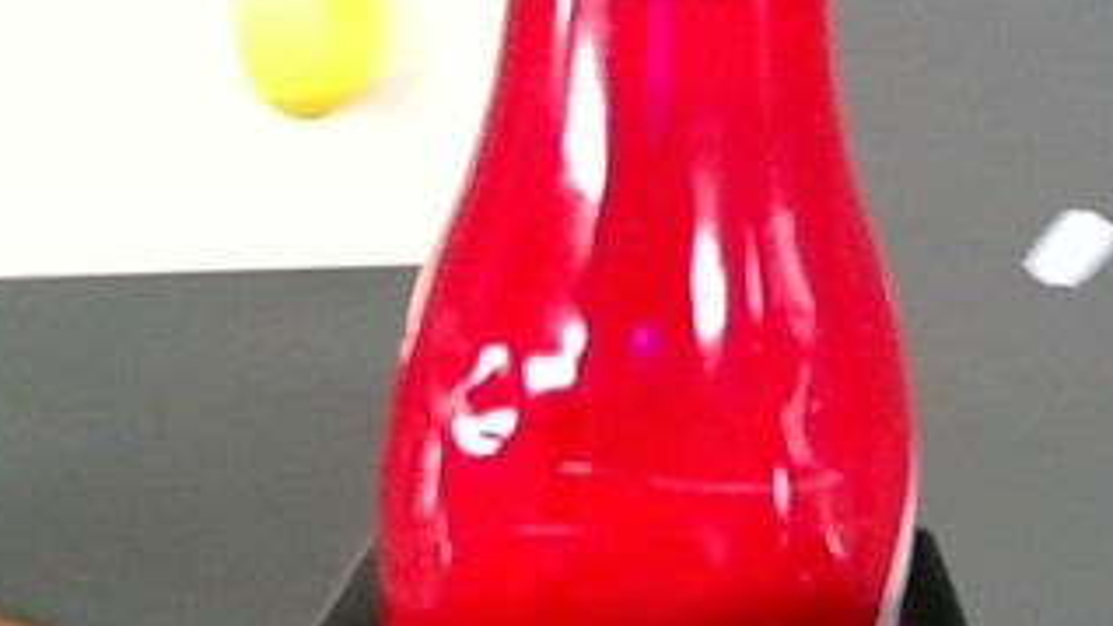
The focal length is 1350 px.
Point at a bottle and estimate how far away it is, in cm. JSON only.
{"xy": [645, 484], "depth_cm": 11.7}
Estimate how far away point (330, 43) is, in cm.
46.6
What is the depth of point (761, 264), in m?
0.120
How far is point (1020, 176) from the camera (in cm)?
49.3
